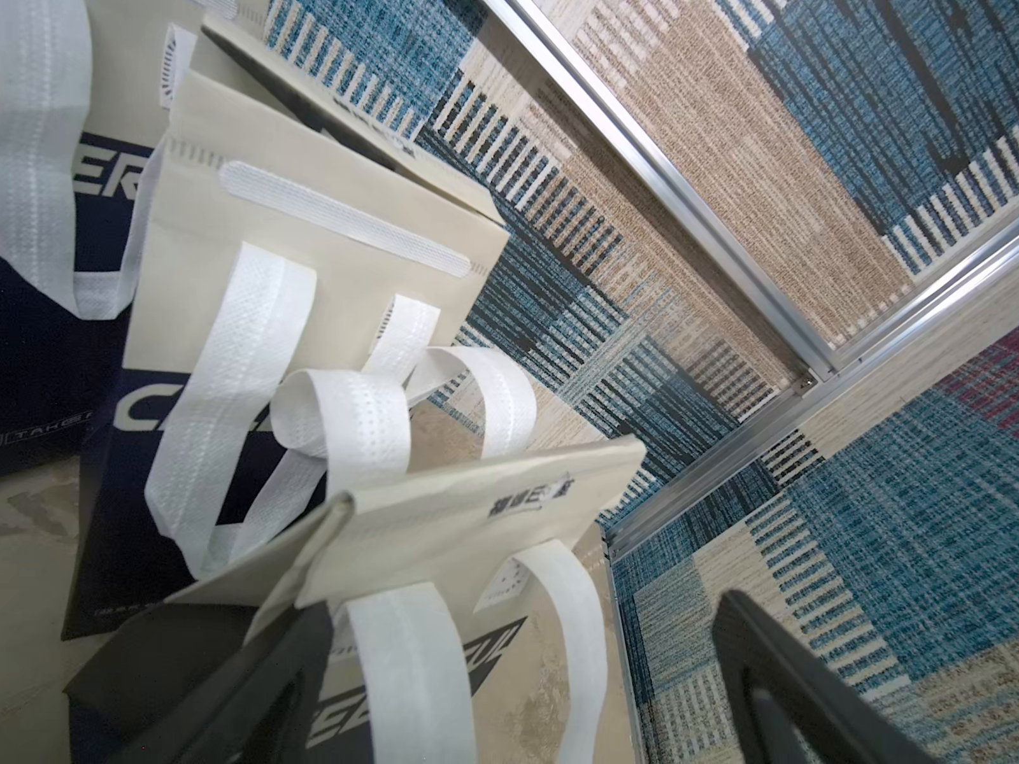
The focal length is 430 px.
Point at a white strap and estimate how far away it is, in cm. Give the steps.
Pixel: (411, 654)
Edge pixels: (366, 688), (466, 670)
Span in pixels = sqrt((466 - 366)^2 + (688 - 670)^2) = 102 px
Physical span ≈ 2.3 cm
Distance from the camera = focal length * physical span / span in pixels = 430 * 2.3 / 102 = 9.7 cm
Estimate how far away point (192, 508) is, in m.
0.16
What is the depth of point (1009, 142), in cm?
44.7
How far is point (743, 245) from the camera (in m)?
0.51
